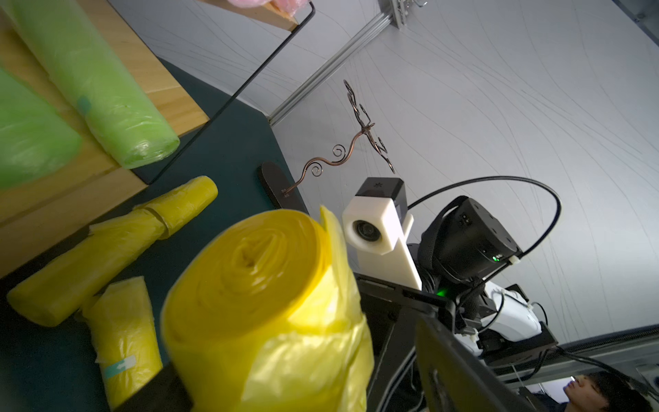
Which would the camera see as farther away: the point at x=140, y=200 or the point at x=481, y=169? It's the point at x=481, y=169.
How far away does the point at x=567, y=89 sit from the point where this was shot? The depth is 565 mm.
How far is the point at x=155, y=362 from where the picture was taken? It's 255 mm away.
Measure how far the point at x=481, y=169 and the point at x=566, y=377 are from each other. My estimate is 469 mm.
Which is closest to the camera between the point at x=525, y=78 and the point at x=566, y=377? It looks like the point at x=566, y=377 is nearer.
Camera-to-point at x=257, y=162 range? 706 mm, roughly.
